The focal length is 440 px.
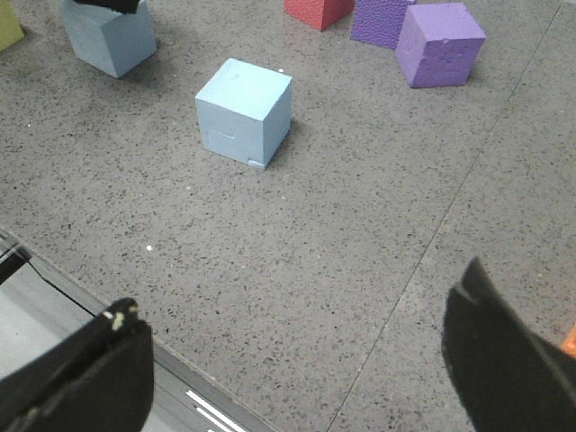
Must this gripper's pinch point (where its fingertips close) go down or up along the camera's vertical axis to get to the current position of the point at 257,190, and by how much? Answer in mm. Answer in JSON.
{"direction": "up", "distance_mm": 45}

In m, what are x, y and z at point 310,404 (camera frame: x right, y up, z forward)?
(0.016, -0.124, 0.278)

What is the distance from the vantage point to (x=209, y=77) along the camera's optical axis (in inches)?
18.22

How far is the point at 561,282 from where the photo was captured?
1.108 feet

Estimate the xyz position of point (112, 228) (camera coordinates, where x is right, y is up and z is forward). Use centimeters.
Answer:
(-13.6, -1.8, 34.9)

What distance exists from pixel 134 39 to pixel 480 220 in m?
0.370

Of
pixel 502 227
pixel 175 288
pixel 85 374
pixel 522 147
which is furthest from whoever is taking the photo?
pixel 522 147

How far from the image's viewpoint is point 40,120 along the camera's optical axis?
0.416 m

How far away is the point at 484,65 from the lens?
497mm

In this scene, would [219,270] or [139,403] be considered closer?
[139,403]

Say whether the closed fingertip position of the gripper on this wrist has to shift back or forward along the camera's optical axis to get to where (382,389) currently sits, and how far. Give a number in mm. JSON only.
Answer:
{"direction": "forward", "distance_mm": 169}

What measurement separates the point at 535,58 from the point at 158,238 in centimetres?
45.9

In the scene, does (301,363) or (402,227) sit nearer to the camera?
(301,363)

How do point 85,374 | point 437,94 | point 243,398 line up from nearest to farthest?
point 85,374 → point 243,398 → point 437,94

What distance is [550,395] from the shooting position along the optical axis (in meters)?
0.072

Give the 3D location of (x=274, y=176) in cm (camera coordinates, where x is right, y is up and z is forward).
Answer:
(-1.0, 2.5, 38.6)

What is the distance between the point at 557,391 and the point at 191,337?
10.24 inches

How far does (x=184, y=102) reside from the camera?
1.442 feet

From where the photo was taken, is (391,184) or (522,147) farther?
(522,147)

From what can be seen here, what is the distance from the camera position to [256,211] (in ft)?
1.192

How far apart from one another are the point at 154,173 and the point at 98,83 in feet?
0.453

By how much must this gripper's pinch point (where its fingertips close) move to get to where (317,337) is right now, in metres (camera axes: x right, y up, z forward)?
(0.019, -0.058, 0.187)

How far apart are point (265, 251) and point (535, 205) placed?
23.4 cm

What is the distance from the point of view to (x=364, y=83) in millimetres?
468

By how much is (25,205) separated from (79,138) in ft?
0.262

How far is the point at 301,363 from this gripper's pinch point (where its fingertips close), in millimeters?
191

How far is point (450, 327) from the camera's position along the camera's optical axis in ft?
0.364
